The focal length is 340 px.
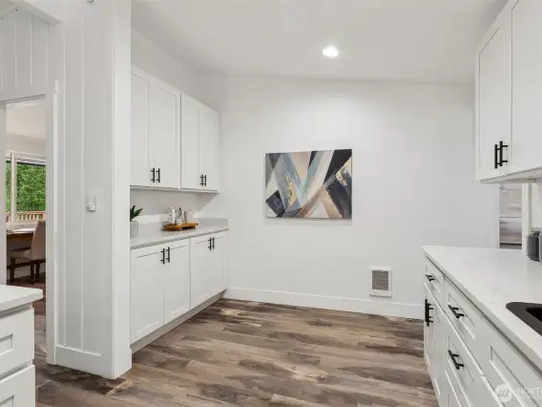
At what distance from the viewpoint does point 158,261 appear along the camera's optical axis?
2788mm

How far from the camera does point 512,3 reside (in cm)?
165

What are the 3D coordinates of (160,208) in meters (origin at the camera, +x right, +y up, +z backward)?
(-1.19, -0.06, -3.65)

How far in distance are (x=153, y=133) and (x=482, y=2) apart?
102 inches

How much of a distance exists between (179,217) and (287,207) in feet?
3.95

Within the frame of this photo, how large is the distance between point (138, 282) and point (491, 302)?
2293mm

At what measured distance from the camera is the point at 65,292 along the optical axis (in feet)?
8.01

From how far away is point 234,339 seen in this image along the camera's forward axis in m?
2.93

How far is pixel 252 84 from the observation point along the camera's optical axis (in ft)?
13.2

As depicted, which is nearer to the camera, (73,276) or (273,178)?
(73,276)

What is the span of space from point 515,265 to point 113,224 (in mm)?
2399

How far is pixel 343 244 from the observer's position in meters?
3.72

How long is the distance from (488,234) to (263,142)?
8.39ft

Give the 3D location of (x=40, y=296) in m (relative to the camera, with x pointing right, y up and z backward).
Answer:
(-0.79, -0.32, -1.17)

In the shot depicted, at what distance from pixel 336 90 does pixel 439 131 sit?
1164 millimetres

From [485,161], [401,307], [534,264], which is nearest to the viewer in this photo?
[534,264]

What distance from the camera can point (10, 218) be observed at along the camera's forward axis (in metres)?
5.37

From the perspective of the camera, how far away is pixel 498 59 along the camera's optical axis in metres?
1.83

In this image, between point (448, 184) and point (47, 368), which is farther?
point (448, 184)

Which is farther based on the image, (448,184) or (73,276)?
(448,184)

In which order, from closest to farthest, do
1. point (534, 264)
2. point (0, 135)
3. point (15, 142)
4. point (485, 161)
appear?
1. point (534, 264)
2. point (485, 161)
3. point (0, 135)
4. point (15, 142)

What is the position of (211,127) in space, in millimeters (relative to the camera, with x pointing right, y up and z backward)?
(-701, 892, -3960)

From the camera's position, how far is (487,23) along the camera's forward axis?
7.59 ft
